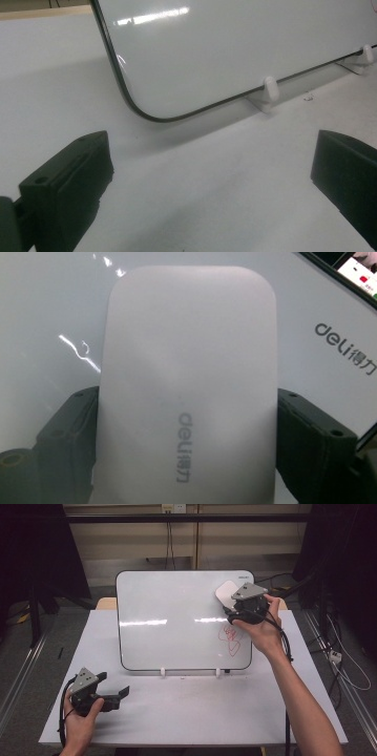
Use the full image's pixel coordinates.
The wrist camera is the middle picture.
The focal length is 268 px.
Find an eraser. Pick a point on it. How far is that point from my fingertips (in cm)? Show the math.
Where the fingertips would meet: at (179, 403), depth ≈ 11.2 cm
Eraser: at (189, 401), depth ≈ 8.4 cm
Ahead = object depth − fingertip depth = 8.4 − 11.2 = -2.8 cm
Right of the fingertips ≈ 0.1 cm
Down from the fingertips ≈ -0.2 cm
Distance = √(ahead² + right² + down²) = √((-2.8)² + 0.1² + (-0.2)²) = 2.8 cm
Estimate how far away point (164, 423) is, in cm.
8.4
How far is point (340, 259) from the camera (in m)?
1.266
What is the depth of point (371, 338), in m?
0.112
